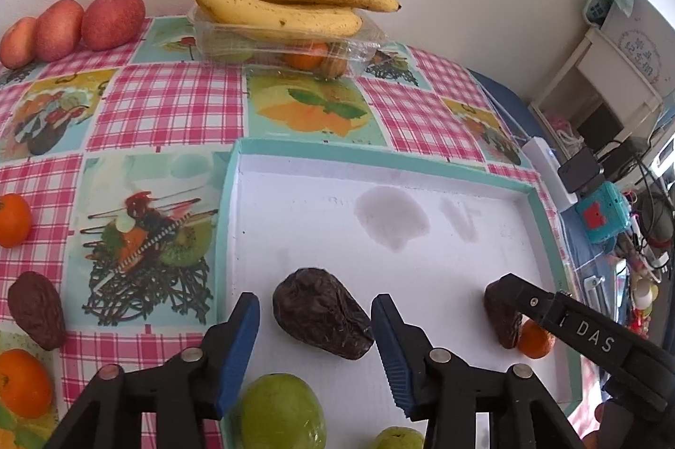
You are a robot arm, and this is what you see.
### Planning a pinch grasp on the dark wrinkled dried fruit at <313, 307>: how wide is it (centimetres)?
3.2 cm.

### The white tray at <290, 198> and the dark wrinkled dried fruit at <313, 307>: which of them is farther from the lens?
The white tray.

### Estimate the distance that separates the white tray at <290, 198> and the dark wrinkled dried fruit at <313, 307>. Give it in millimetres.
78 mm.

